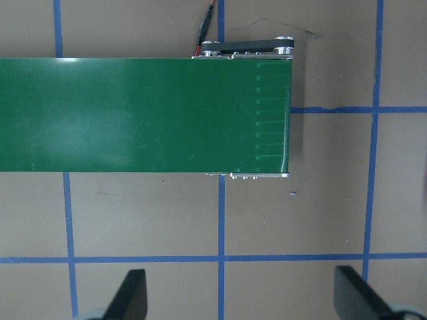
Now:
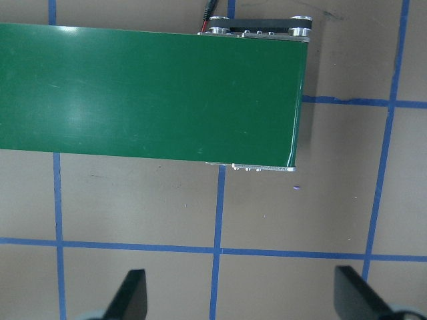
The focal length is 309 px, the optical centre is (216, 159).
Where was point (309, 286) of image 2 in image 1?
[312, 288]
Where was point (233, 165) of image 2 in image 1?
[231, 174]
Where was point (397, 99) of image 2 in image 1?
[380, 105]
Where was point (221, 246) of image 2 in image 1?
[225, 253]
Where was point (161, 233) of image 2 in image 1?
[167, 244]
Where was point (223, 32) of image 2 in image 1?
[214, 55]
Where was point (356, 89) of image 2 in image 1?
[341, 99]
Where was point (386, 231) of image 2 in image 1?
[381, 230]
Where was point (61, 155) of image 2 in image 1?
[70, 174]
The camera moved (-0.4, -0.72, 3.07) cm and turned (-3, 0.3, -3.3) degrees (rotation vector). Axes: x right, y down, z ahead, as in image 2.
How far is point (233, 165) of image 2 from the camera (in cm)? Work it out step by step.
Match in image 1: (231, 174)
Lens distortion: small
Corrected for the turn = (231, 174) rotated by (3, -0.3, 3.3) degrees = (229, 159)
Disparity in y = 159 - 165 = -6 px, too small to triangulate
Estimated depth ~ 38.5 cm
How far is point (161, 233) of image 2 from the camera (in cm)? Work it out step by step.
Match in image 1: (167, 244)
Lens distortion: small
Corrected for the turn = (167, 244) rotated by (3, -0.3, 3.3) degrees = (162, 224)
Disparity in y = 224 - 233 = -9 px, too small to triangulate
Estimated depth ~ 47.6 cm
